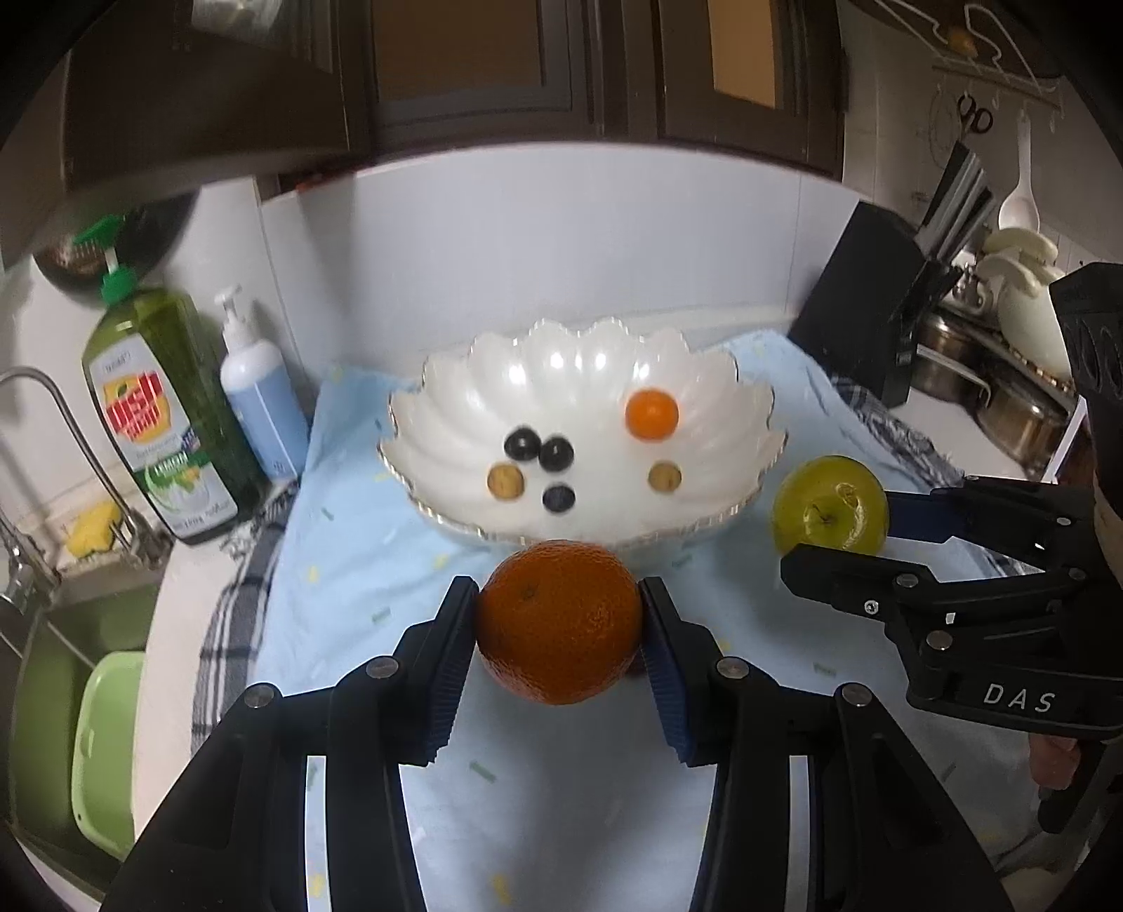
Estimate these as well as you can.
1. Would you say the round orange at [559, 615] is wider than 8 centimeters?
no
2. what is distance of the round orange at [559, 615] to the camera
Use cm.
9.8 centimeters
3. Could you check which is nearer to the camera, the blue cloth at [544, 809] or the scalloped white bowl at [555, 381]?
the blue cloth
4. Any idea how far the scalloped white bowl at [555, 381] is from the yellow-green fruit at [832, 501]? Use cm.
30.8 centimeters
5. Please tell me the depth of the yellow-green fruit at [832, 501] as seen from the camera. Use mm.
123 millimeters
